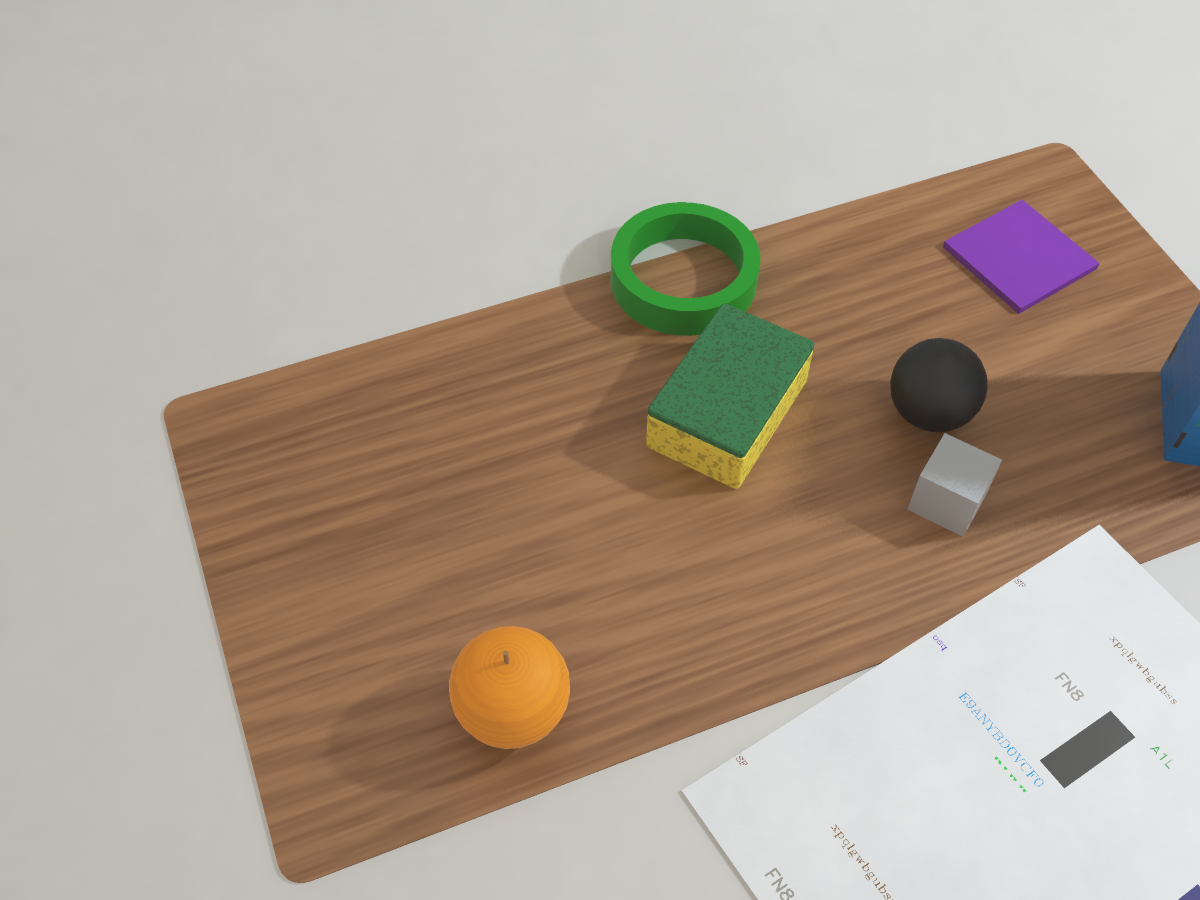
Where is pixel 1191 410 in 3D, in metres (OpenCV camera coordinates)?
(0.342, -0.023, 0.745)

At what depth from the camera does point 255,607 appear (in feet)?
2.35

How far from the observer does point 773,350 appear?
0.78m

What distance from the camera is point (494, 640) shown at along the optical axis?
0.65m

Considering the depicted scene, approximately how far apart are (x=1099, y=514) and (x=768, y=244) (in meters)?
0.28

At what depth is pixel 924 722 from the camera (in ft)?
2.23

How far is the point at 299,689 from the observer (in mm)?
689

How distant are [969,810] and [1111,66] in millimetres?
625

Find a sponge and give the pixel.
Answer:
[729,395]

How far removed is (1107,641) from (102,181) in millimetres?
729

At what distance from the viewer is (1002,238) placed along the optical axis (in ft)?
2.88

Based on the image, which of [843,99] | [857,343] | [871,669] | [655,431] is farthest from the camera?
[843,99]

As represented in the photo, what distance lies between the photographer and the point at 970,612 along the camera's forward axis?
71.8 cm

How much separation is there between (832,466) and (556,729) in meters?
0.23

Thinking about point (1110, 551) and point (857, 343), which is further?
point (857, 343)

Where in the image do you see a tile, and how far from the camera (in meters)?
[1020, 256], 0.868 meters

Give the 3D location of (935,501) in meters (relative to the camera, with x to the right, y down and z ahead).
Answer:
(0.192, 0.030, 0.737)

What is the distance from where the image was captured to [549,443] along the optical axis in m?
0.78
